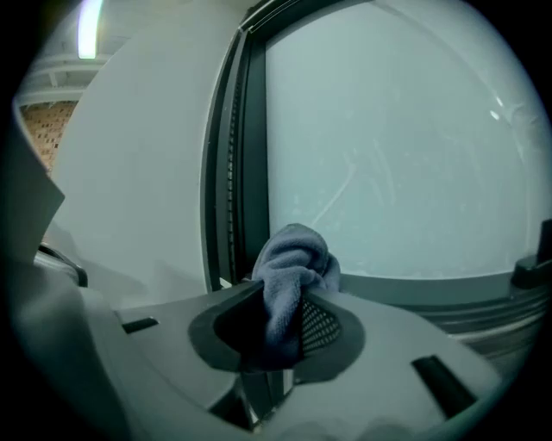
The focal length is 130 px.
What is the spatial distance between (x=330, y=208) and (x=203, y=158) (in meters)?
0.241

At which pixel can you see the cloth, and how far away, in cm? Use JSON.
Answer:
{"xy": [291, 270], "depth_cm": 9.4}

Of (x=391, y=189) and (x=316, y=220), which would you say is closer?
(x=391, y=189)

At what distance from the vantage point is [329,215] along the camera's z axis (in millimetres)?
163

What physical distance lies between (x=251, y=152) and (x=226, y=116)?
0.075 m

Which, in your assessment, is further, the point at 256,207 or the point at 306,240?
the point at 256,207

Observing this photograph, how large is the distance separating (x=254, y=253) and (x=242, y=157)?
153 mm

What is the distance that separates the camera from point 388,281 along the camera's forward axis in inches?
4.23

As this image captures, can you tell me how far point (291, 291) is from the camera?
8.8 centimetres

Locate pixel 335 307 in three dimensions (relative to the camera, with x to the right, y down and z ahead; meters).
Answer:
(0.032, 0.049, 0.059)

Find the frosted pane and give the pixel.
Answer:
[397, 156]

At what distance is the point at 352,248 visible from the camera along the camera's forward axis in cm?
14.4

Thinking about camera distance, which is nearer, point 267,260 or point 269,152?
point 267,260

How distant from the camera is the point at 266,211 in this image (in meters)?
0.223

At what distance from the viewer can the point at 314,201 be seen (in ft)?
0.577

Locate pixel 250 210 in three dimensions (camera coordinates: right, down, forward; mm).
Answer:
(-41, -12, 200)

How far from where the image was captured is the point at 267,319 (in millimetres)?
89

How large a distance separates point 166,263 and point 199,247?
6.8 cm

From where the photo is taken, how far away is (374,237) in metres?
0.128
